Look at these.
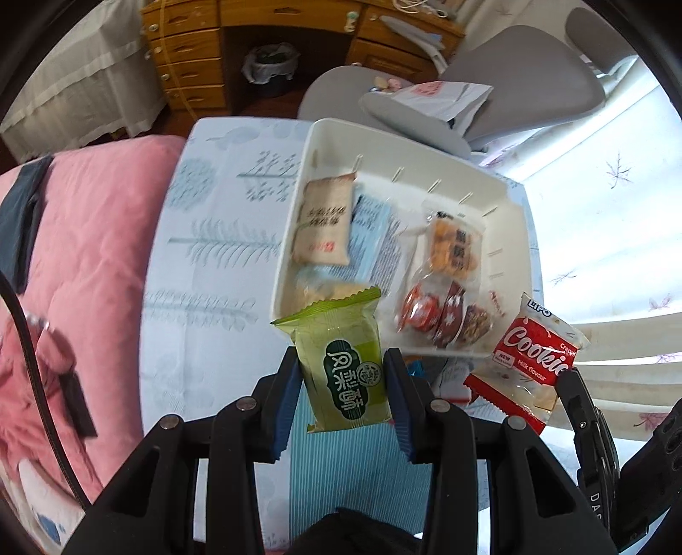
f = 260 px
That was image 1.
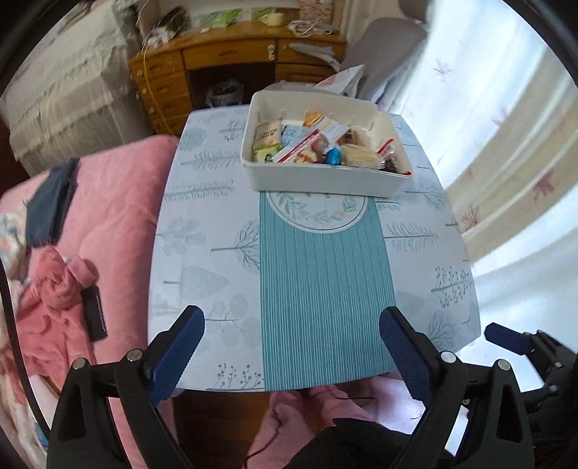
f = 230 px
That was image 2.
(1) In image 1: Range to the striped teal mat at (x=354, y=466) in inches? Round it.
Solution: about 11 inches
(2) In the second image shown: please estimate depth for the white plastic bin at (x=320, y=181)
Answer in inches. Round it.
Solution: about 16 inches
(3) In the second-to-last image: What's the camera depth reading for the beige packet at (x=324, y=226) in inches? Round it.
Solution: about 11 inches
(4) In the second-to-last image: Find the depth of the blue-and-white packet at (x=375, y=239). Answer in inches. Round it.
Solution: about 12 inches
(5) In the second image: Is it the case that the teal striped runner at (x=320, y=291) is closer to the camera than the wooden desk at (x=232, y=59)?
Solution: yes
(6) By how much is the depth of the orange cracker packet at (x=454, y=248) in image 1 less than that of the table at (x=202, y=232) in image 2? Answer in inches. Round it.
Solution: 3 inches
